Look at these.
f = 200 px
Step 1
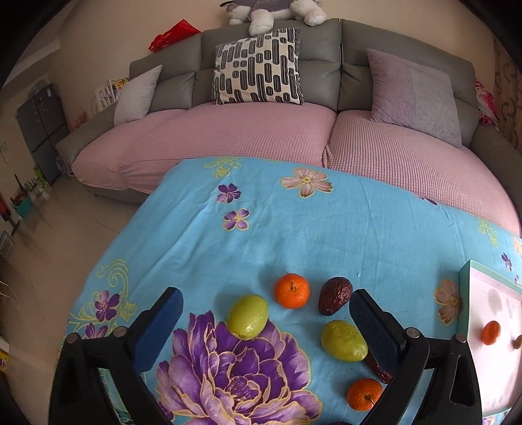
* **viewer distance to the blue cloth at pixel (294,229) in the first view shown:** 27.5 cm
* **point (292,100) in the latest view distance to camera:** 64.7 cm
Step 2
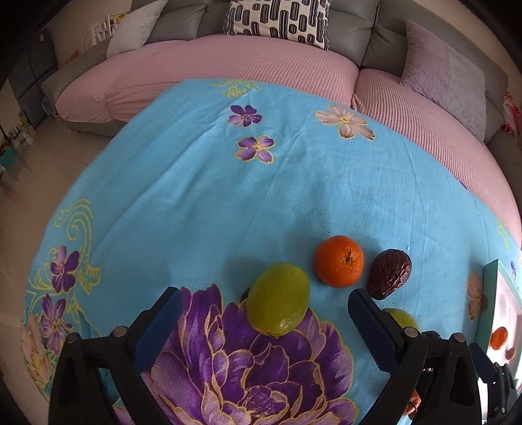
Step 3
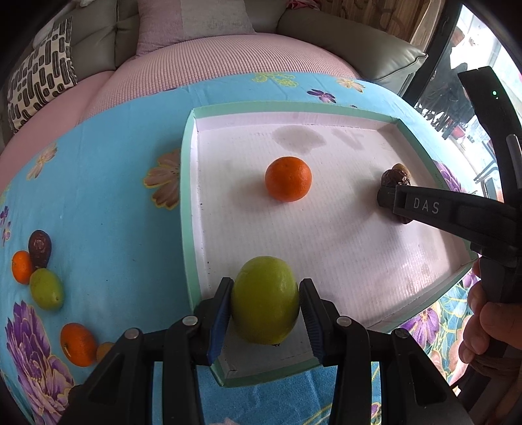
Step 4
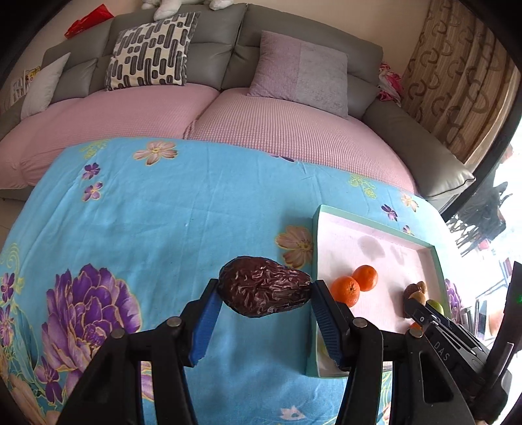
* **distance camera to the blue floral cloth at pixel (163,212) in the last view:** 25.0 cm
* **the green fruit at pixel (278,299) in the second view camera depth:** 11.0 cm
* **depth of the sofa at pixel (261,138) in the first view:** 48.2 cm
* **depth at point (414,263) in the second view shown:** 15.7 cm
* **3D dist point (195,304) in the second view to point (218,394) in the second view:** 7.0 cm
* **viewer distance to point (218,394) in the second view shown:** 10.3 cm
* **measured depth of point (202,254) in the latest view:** 23.2 cm
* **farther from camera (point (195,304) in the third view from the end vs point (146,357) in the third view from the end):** point (195,304) in the third view from the end
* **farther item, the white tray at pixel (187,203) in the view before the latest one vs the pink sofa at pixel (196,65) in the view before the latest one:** the pink sofa
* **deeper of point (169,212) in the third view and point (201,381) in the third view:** point (169,212) in the third view
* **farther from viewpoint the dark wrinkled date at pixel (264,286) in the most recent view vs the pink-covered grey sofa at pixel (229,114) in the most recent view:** the pink-covered grey sofa
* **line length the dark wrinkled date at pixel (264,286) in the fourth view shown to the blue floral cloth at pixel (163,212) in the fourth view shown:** 20.9 cm
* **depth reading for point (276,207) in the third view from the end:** 16.8 cm
